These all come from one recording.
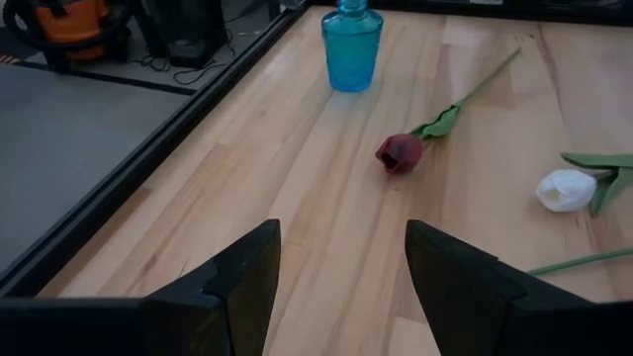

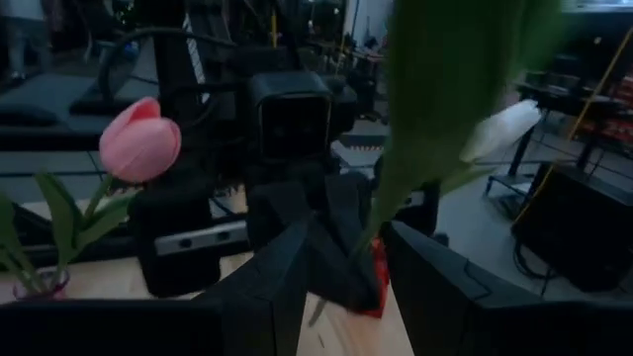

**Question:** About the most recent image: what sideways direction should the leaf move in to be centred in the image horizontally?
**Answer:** Right

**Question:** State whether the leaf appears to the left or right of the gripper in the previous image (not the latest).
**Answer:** Right

